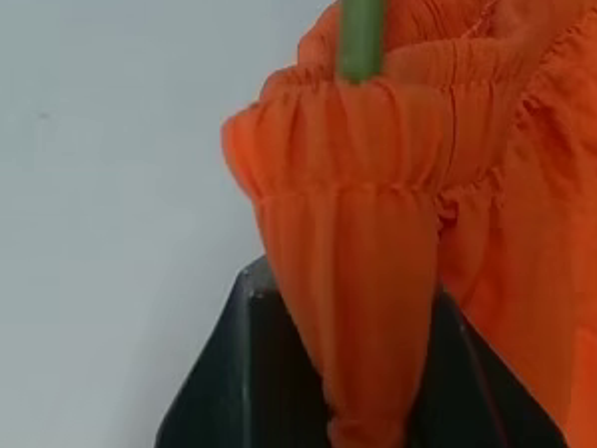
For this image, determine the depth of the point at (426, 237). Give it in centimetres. 6.6 centimetres
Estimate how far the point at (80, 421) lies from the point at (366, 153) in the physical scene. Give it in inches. 9.9 inches
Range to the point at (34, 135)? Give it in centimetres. 33.0 centimetres
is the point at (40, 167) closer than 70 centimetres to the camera yes
